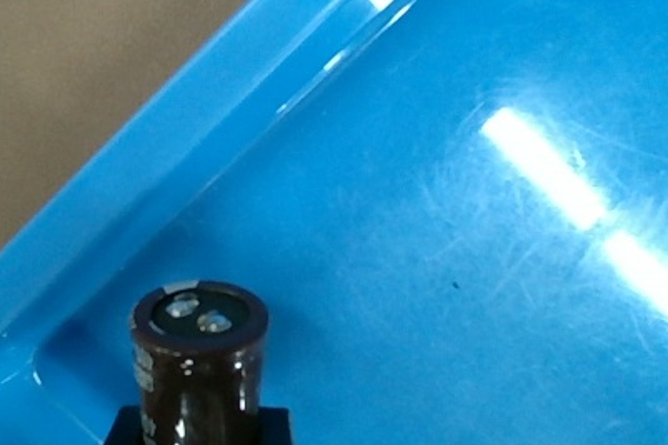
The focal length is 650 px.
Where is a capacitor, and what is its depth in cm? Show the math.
Pixel: (199, 417)
Endpoints: (142, 425), (259, 425)
Apparent size = 259 - 142 = 117 px
True size ~ 2.5 cm
Depth = focal length * true size / apparent size = 650 * 2.5 / 117 = 13.9 cm
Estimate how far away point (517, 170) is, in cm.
16.0
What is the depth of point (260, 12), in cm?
12.7
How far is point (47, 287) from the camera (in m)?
0.147
